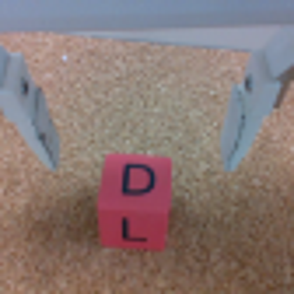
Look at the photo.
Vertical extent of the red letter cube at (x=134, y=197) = 3.8 centimetres.
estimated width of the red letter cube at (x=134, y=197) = 3.2 centimetres.
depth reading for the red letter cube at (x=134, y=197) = 16.9 centimetres.
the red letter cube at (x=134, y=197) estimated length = 4.6 centimetres.
